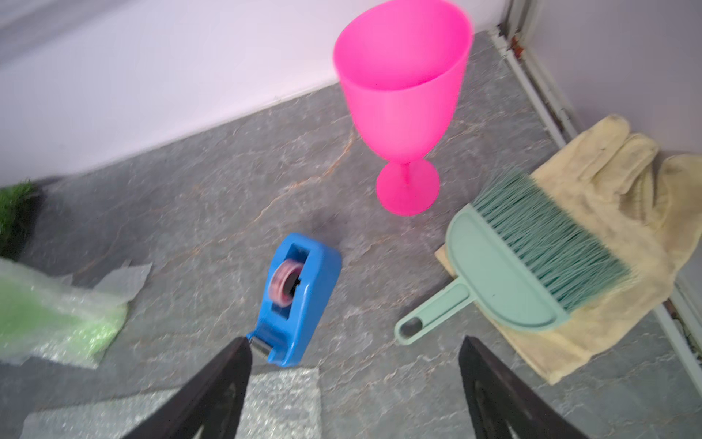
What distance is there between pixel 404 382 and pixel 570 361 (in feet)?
0.440

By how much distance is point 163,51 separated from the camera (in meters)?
0.336

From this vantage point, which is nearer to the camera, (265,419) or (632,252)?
(632,252)

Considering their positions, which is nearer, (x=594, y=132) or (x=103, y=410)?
(x=594, y=132)

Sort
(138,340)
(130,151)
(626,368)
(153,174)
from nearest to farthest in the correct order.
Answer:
(626,368), (138,340), (153,174), (130,151)

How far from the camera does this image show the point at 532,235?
23.3cm

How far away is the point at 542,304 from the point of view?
0.700ft

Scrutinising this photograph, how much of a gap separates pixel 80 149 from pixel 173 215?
0.265 meters

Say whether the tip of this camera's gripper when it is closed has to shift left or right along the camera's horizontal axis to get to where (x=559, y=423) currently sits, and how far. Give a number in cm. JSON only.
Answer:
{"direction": "right", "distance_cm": 4.9}

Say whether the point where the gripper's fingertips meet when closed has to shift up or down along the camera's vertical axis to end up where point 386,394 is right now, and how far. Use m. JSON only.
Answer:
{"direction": "down", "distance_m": 0.106}

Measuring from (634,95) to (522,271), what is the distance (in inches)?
8.63

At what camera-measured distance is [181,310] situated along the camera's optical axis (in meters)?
0.313

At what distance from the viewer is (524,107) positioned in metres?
0.297

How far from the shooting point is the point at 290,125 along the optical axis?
384mm

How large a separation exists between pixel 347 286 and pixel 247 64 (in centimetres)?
32.9

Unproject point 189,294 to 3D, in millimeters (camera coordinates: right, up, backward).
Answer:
(-212, -97, -319)

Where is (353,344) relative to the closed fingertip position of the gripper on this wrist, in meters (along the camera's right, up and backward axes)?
(0.000, -0.073, -0.154)

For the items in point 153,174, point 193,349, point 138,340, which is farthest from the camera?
point 153,174

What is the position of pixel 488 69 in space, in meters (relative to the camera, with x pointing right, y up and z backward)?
(0.182, 0.179, -0.329)

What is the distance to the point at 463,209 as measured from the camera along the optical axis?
0.256 meters

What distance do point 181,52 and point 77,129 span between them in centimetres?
25.8

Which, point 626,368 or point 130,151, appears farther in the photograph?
point 130,151

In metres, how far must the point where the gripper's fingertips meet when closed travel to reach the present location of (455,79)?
0.144

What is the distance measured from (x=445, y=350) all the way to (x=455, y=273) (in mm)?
67

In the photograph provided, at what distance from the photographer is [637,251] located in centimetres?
21.0

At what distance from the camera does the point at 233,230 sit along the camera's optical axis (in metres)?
0.338

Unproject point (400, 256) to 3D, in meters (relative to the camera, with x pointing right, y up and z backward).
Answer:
(0.053, -0.044, -0.270)
